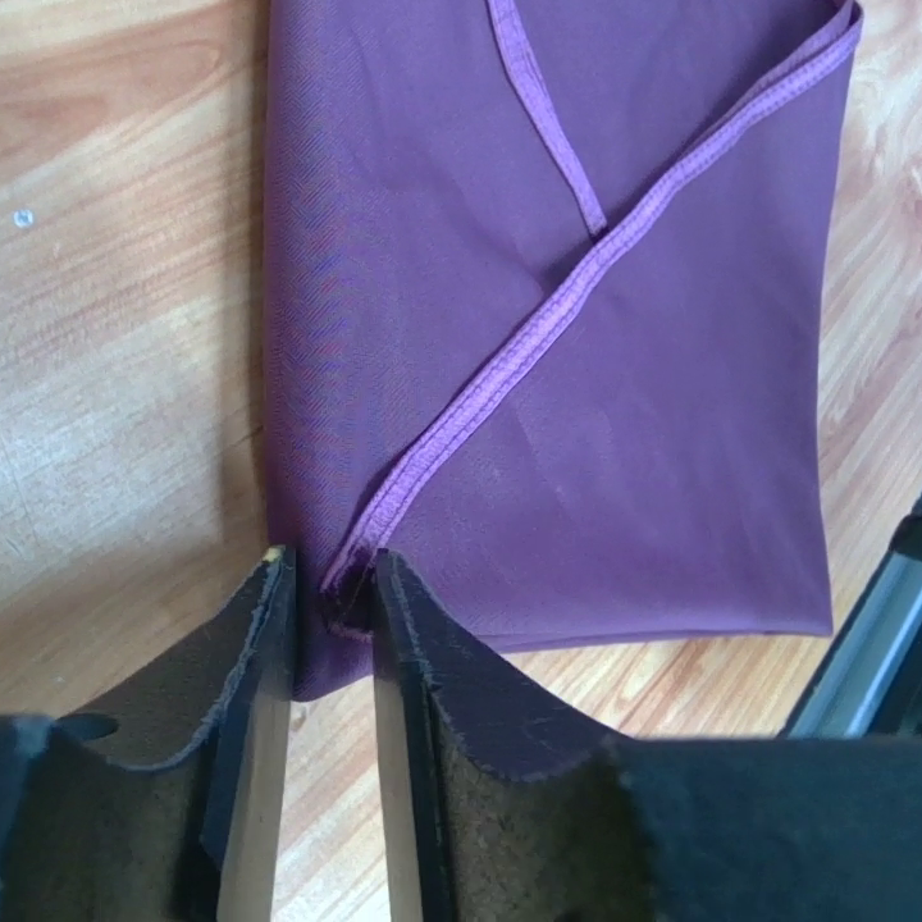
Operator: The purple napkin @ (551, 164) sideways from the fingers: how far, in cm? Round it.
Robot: right: 5
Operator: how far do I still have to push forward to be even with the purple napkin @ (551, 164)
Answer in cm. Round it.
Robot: 11
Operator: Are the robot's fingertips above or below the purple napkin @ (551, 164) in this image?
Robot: below
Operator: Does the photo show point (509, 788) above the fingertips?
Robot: no
